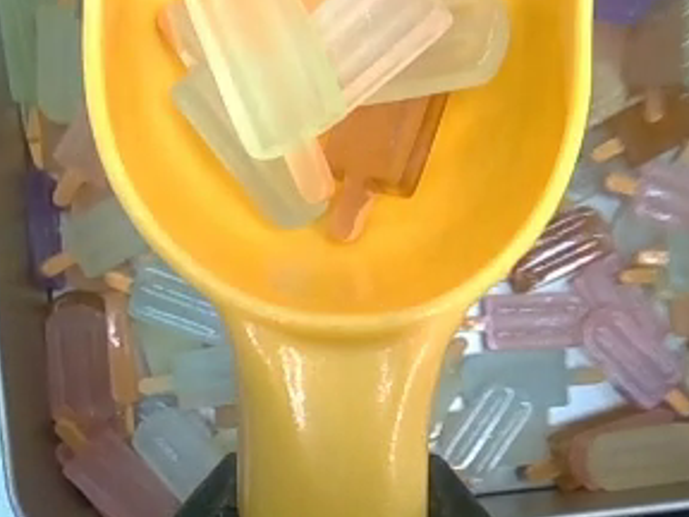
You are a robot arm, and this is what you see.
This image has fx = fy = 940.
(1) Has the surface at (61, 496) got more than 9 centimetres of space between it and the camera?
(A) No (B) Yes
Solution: (B)
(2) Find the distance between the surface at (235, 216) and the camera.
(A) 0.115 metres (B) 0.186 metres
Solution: (A)
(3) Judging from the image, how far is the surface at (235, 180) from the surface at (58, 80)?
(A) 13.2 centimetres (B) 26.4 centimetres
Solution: (A)
